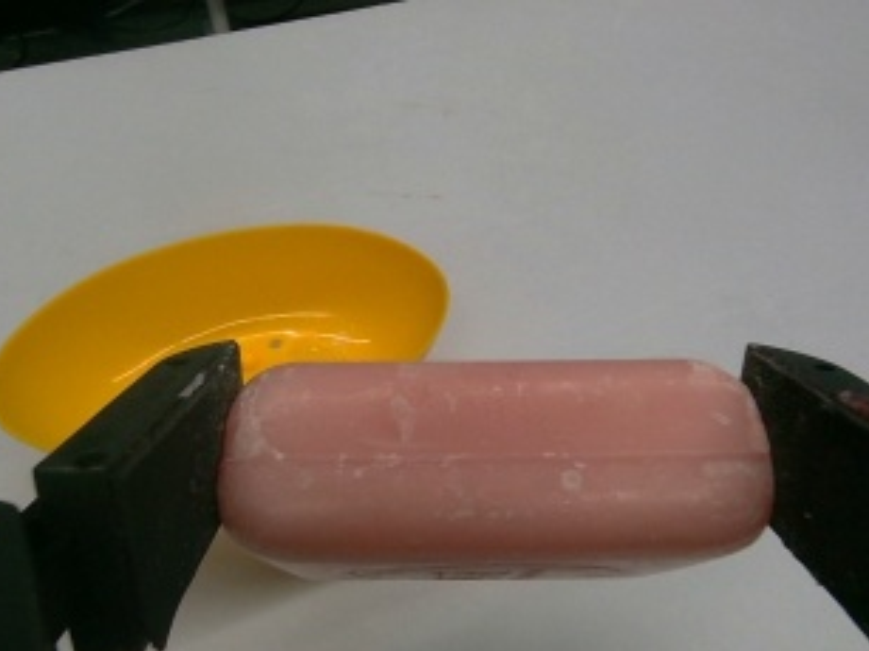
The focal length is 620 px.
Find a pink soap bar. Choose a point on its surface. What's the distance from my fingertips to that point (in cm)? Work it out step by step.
Where the fingertips would meet: pixel (480, 380), depth ~ 11.4 cm
Pink soap bar: pixel (559, 468), depth ~ 7.8 cm
Ahead = object depth - fingertip depth = 7.8 - 11.4 = -3.6 cm
Right of the fingertips ~ 0.7 cm
Down from the fingertips ~ 0.9 cm
Total distance = sqrt(ahead**2 + right**2 + down**2) = sqrt((-3.6)**2 + 0.7**2 + 0.9**2) = 3.8 cm
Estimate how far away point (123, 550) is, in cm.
6.3
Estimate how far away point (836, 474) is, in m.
0.07
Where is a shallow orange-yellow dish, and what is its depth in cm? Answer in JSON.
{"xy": [312, 290], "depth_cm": 21.0}
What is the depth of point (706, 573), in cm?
19.5
